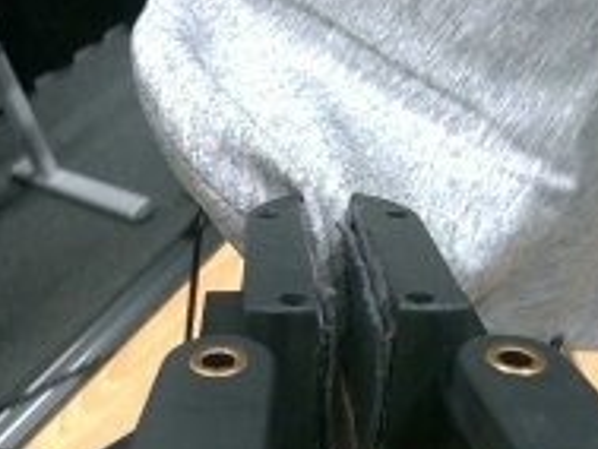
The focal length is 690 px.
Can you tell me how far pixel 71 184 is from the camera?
1.784m

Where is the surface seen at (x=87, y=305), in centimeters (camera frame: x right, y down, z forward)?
(-46.4, 17.7, 148.0)

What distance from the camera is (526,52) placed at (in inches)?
6.68

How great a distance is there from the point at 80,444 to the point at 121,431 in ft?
0.087

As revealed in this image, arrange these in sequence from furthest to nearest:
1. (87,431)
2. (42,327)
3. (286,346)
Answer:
(42,327) → (87,431) → (286,346)

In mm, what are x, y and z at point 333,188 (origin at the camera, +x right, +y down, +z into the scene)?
(6, -6, 124)

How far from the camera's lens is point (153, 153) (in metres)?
1.898

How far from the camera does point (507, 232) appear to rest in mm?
145

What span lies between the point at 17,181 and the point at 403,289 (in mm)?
1982

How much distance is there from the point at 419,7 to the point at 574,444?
5.04 inches

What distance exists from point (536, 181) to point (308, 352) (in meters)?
0.095

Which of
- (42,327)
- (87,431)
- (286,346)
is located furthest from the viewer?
(42,327)

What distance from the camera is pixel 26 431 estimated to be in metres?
1.239

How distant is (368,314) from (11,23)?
2273 millimetres

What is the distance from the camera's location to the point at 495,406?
0.069 m

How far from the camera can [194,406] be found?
0.068 metres

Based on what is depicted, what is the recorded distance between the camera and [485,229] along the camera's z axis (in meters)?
0.141

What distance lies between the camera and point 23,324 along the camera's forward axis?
4.798 feet

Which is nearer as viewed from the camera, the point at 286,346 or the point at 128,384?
the point at 286,346

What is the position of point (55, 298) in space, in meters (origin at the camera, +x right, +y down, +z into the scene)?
(-0.546, 0.167, 1.512)

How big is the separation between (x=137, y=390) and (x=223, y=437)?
40.9 centimetres

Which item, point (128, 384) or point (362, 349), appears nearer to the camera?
point (362, 349)
